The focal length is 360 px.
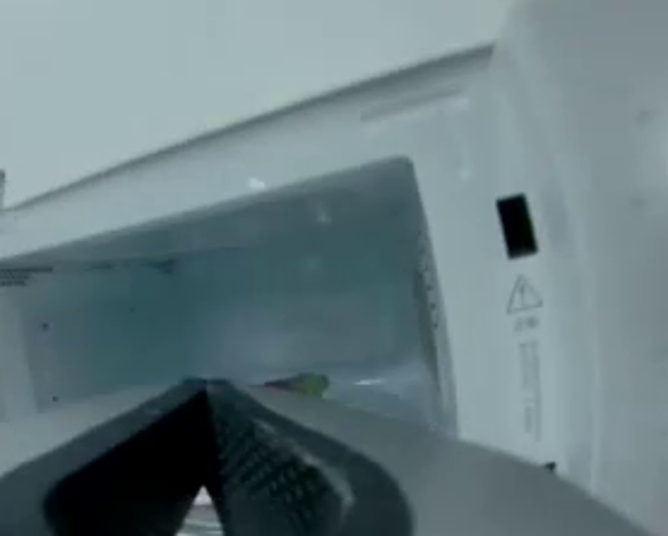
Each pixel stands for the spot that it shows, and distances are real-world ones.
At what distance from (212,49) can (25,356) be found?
1.713 feet

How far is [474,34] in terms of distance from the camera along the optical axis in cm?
43.6

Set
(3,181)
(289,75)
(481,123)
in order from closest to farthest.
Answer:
(481,123), (289,75), (3,181)

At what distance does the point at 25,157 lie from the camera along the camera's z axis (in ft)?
1.865

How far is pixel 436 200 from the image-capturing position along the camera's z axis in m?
0.146

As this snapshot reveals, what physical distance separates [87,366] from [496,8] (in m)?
0.648

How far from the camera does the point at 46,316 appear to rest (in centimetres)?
23.2

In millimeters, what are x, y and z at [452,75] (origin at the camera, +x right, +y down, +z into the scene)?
(51, -73, 135)

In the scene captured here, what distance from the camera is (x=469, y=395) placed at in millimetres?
154

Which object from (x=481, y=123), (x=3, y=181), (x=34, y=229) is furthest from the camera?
(x=3, y=181)

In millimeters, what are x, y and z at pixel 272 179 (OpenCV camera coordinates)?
(-24, -36, 146)

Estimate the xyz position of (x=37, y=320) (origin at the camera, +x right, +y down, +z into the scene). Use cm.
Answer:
(-22.4, 5.3, 22.2)

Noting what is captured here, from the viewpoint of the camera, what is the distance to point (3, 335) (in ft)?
0.635

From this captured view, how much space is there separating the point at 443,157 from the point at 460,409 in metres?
0.101

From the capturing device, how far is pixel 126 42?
20.47 inches

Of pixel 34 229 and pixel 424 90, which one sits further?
pixel 34 229

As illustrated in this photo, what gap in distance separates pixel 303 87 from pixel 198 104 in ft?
0.574

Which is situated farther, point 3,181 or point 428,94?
point 3,181

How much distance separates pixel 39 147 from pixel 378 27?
0.705 meters

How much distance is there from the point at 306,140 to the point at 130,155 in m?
0.522

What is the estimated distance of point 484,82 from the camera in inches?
5.28

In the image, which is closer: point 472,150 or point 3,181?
point 472,150

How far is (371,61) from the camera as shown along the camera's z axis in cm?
45.8
